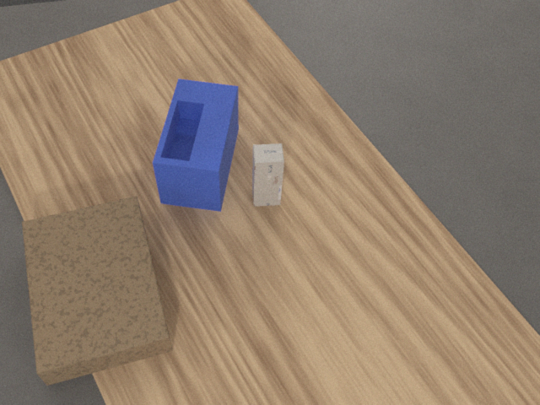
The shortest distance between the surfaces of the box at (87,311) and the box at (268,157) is 0.10m.
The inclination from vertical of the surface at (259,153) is 89°.
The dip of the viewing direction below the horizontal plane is 56°.
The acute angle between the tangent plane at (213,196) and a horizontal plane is 90°.
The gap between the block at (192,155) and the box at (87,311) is 0.02m.
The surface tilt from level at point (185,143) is 0°.
